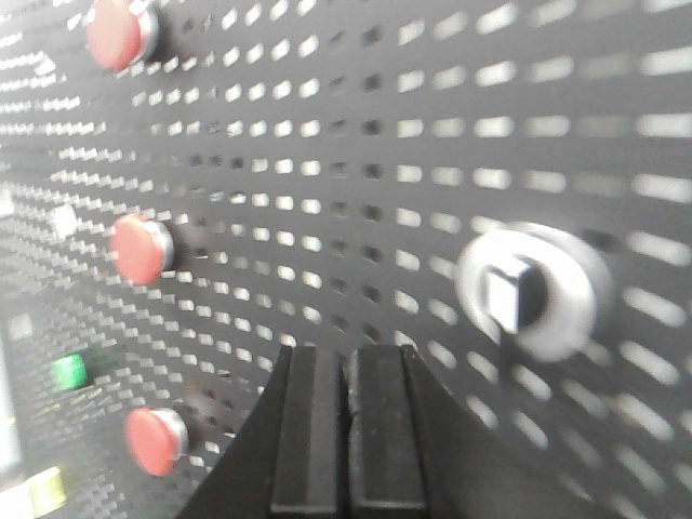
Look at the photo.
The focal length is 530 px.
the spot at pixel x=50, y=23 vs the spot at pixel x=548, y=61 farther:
spot at pixel x=50, y=23
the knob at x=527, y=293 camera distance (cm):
14.7
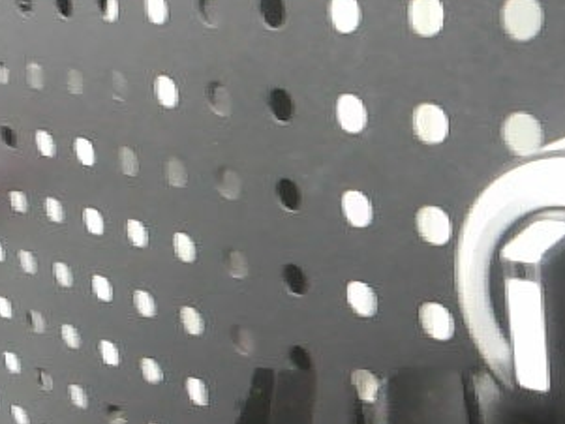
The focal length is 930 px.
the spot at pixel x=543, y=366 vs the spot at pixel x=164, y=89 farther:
spot at pixel x=164, y=89
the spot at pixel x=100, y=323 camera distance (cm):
22.9
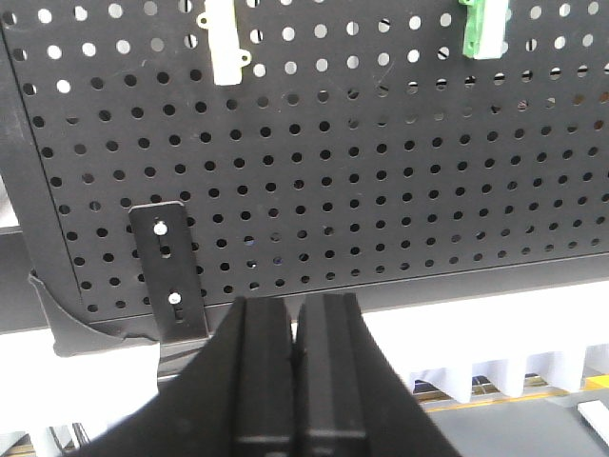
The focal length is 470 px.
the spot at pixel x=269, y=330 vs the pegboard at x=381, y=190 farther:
pegboard at x=381, y=190
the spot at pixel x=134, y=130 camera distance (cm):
24.0
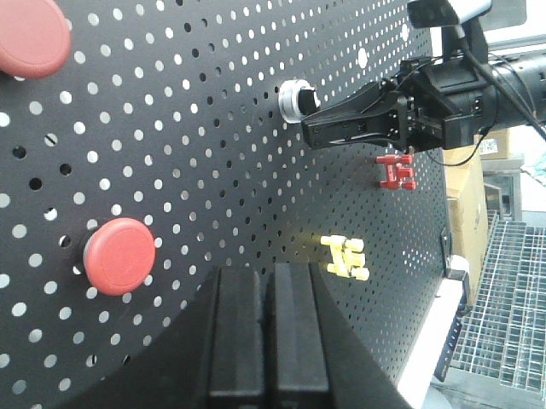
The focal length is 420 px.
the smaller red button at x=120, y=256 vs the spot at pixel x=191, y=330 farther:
smaller red button at x=120, y=256
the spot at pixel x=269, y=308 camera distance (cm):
9.1
